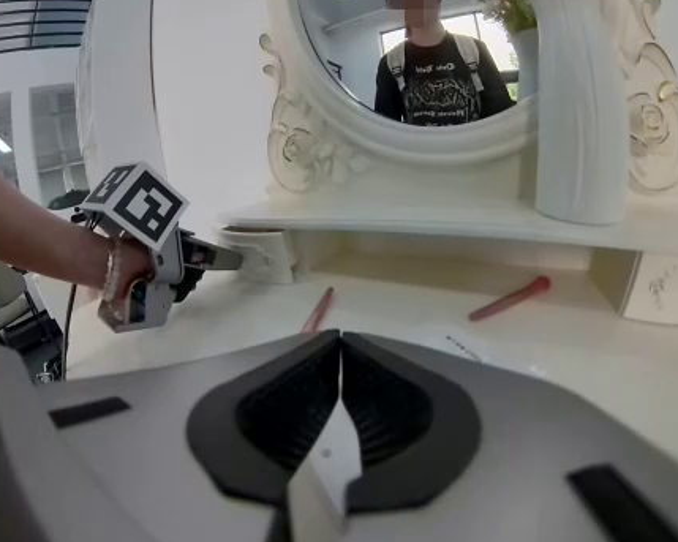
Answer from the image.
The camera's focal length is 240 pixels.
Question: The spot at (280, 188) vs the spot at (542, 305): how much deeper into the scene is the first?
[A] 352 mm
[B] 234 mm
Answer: [B] 234 mm

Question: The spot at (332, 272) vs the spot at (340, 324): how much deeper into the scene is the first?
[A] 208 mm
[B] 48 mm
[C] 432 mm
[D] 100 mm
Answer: [D] 100 mm

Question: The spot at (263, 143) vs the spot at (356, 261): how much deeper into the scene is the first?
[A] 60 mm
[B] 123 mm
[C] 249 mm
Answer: [A] 60 mm

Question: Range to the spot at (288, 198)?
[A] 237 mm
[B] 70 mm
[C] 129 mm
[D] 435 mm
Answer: [D] 435 mm

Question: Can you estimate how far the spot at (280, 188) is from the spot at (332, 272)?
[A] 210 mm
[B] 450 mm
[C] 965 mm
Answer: [A] 210 mm

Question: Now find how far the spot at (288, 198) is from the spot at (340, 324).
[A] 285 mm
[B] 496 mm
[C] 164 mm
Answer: [A] 285 mm

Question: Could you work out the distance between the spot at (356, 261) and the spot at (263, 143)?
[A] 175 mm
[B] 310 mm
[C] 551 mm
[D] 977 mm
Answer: [B] 310 mm

